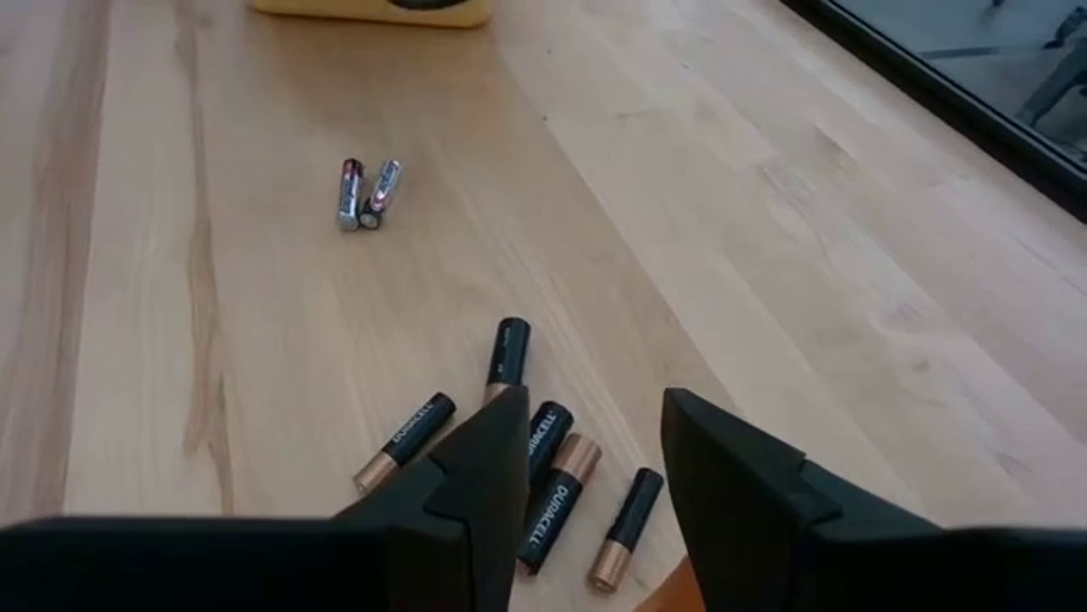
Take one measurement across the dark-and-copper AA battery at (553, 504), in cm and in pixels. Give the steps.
Physical span ~ 4.8 cm
Edge pixels: (521, 570), (586, 439)
Apparent span = sqrt((586 - 521)**2 + (570 - 439)**2) = 146 px
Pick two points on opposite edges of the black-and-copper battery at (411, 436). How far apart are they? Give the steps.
Physical span ~ 4.3 cm
Edge pixels: (358, 490), (449, 399)
Apparent span = sqrt((449 - 358)**2 + (490 - 399)**2) = 129 px
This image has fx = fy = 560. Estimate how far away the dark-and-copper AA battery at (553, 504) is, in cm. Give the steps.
Distance = focal length * physical span / apparent span = 560 * 4.8 / 146 = 18.4 cm
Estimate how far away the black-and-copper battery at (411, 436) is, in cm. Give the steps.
Distance = focal length * physical span / apparent span = 560 * 4.3 / 129 = 18.7 cm
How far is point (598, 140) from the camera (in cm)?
33.1
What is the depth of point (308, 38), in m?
0.362
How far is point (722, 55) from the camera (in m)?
0.421
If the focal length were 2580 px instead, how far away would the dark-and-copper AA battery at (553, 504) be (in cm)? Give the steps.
Distance = focal length * physical span / apparent span = 2580 * 4.8 / 146 = 84.8 cm
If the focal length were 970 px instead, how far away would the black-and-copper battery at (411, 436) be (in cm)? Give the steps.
Distance = focal length * physical span / apparent span = 970 * 4.3 / 129 = 32.3 cm
